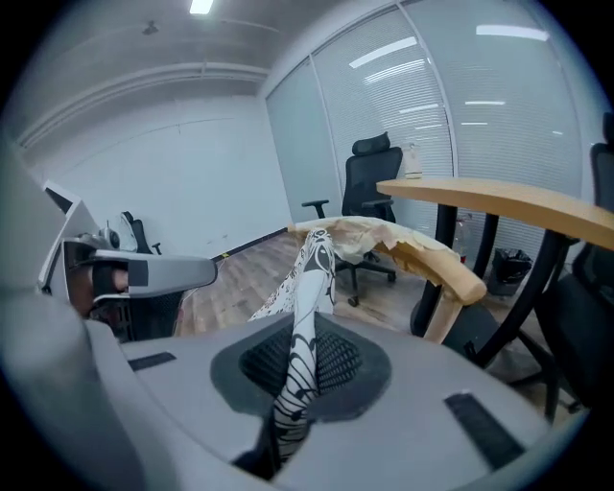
Input: How far off is the point at column 378, row 299 from whoever took this picture in cm? No need to be exact.
Output: 85
Input: Depth to the point at column 241, row 184, please. (in cm) No need to be exact.
Output: 192
Input: How far back from the lens is the point at column 301, row 241 in cm? No need to be exact.
Output: 37
Input: what's the real distance the point at column 241, row 184 to the point at column 378, row 299
(in cm) No need to be exact.
Output: 217
Input: Now determine: the point at column 283, row 223 or the point at column 342, row 271, which is farther from the camera?
Output: point at column 283, row 223
Input: Could you estimate how far the point at column 422, row 186 is from the camera in cm? No need to be exact.
Output: 21
Input: Please compute the straight-line distance between the point at column 214, row 155 and the point at column 283, row 223. (in cm) No need to be exact.
Output: 150
